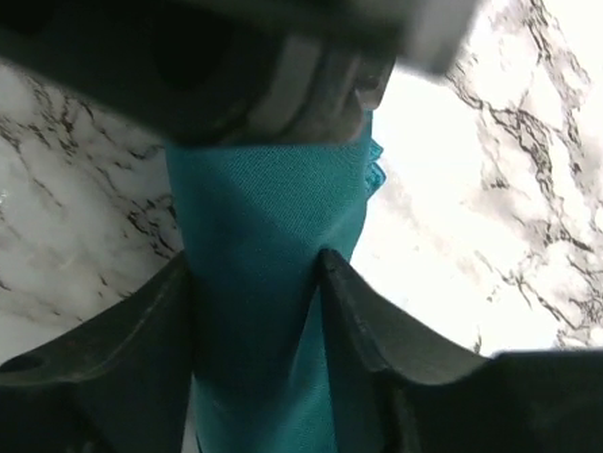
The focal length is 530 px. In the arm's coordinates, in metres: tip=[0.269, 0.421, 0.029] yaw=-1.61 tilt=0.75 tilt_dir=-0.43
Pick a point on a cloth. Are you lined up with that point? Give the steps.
Cloth: at (257, 210)
Going straight down, the gripper lands at: (259, 256)
Error right in the image ~ -0.008 m
Error up in the image ~ 0.020 m
Image right, in the arm's axes = (cos(yaw), sin(yaw)) = (cos(-1.61), sin(-1.61)) = (-0.039, -0.999)
Image up, in the arm's axes = (-sin(yaw), cos(yaw)) = (0.999, -0.039)
Move = error right * image right + error up * image up = -0.008 * (-0.039, -0.999) + 0.020 * (0.999, -0.039) = (0.020, 0.007) m
Target = tip + move = (0.269, 0.421) + (0.020, 0.007) = (0.289, 0.428) m
Length of the move = sqrt(0.020**2 + 0.007**2) = 0.021 m
Lined up (within 0.02 m)? 0.021 >= 0.02, so no
